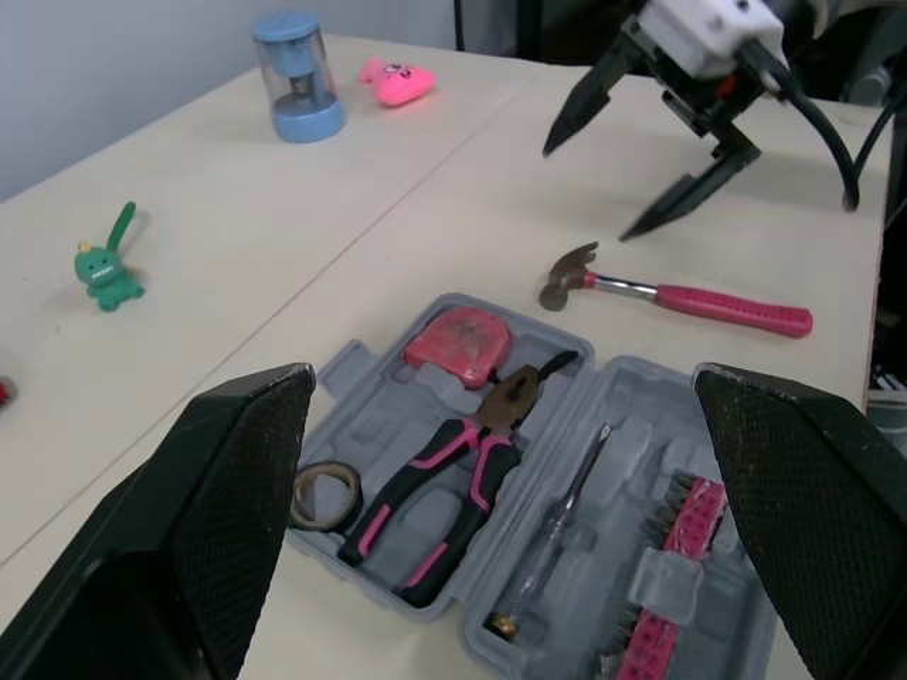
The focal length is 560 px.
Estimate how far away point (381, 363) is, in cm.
36.1
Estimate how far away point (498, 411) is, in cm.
33.2
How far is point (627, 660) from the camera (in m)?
0.239
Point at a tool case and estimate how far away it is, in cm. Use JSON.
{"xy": [610, 570], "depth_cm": 27.2}
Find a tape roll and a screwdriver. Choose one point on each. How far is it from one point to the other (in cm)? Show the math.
Tape roll: at (337, 471), depth ~ 31.7 cm
Screwdriver: at (502, 624), depth ~ 25.3 cm
Difference in the image plane ~ 10.4 cm
Depth difference = 31.7 - 25.3 = 6.4 cm
Straight-line distance = sqrt(difference in the image plane**2 + depth difference**2) = sqrt(10.4**2 + 6.4**2) = 12.2 cm
